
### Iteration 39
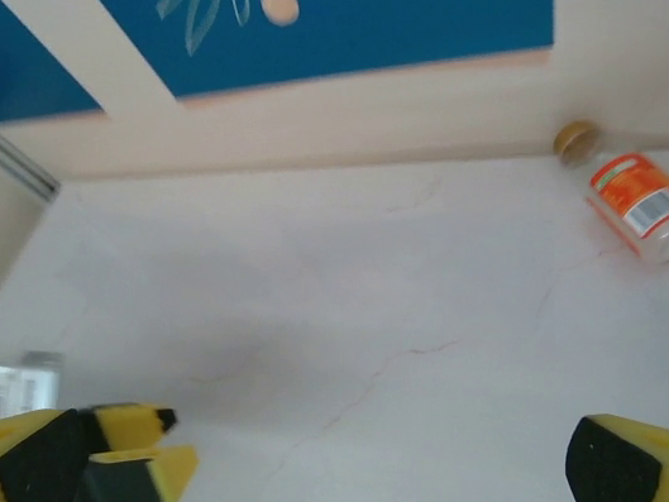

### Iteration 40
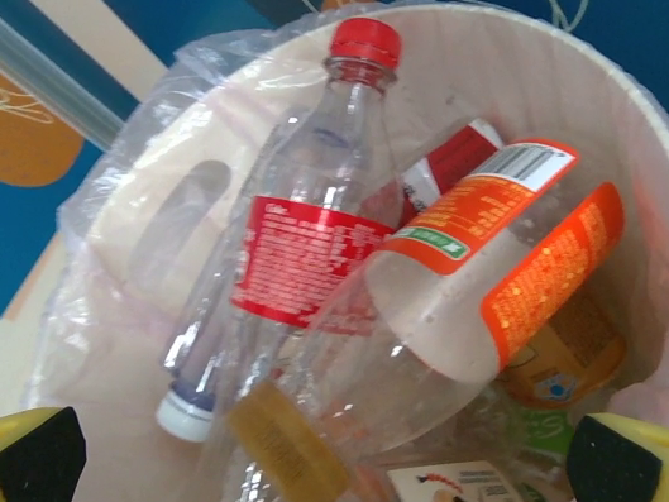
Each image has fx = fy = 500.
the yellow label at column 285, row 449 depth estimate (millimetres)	153
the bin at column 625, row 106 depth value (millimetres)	152
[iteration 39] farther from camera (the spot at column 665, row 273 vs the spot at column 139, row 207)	spot at column 139, row 207
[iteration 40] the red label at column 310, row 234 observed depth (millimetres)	184
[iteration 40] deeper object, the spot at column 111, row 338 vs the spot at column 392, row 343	spot at column 111, row 338
